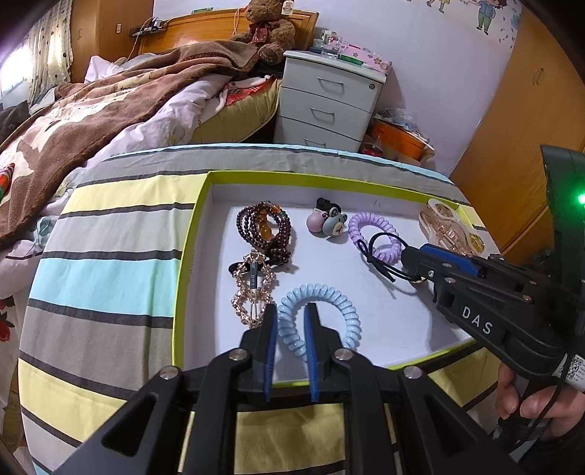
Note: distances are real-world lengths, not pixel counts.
direct distance the spot at pixel 324,159–the spot at pixel 176,137 = 37.7 centimeters.
direct distance the spot at pixel 271,110–the spot at pixel 443,191 = 78.3 centimeters.
direct distance the spot at pixel 116,255–the spot at pixel 352,186 = 21.0 centimeters.
the spot at pixel 176,137 distance to camera = 43.9 centimeters.
the spot at pixel 271,110 depth estimate = 84.3 centimeters.
